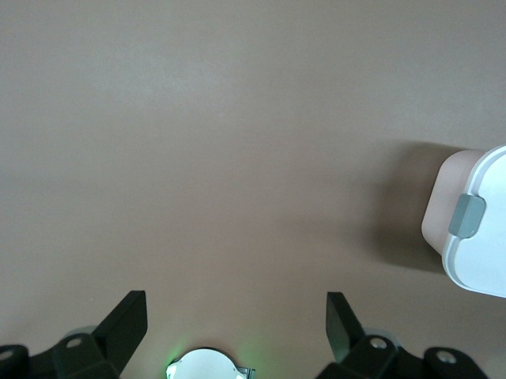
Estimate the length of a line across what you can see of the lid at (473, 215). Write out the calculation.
True span ≈ 18.2 cm
Edges: (473, 166), (473, 290)
Apparent span = 290 − 166 = 124 px
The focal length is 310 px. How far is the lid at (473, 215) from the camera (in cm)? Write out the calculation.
Depth = focal length × true span ÷ apparent span = 310 × 18.2 ÷ 124 = 45.5 cm
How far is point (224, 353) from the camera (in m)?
0.649
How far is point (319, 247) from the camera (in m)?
0.593
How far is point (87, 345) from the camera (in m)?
0.105
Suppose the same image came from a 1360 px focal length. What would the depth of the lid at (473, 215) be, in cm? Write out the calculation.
Depth = focal length × true span ÷ apparent span = 1360 × 18.2 ÷ 124 = 199.6 cm
